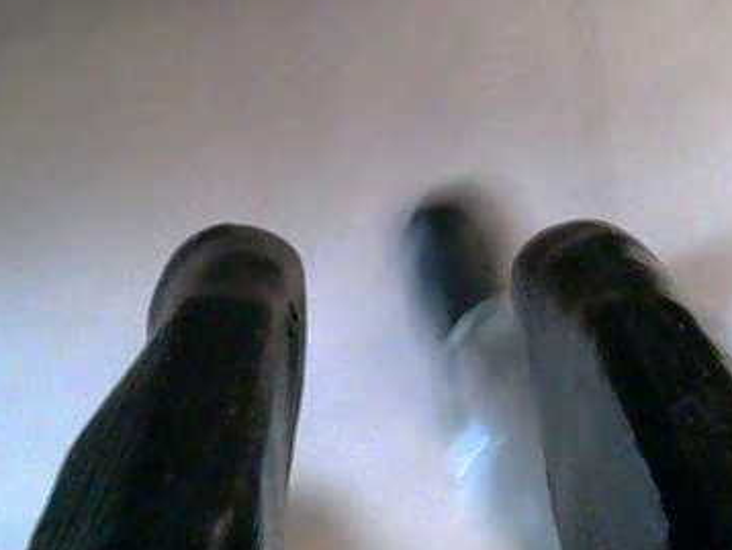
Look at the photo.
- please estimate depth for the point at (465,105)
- I'd say 0.626 m.
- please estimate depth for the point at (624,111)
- I'd say 0.614 m.
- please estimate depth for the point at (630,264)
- I'd say 0.087 m.
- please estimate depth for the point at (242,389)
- I'd say 0.067 m.
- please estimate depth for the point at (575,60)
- I'd say 0.612 m.
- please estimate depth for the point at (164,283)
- I'd say 0.091 m.
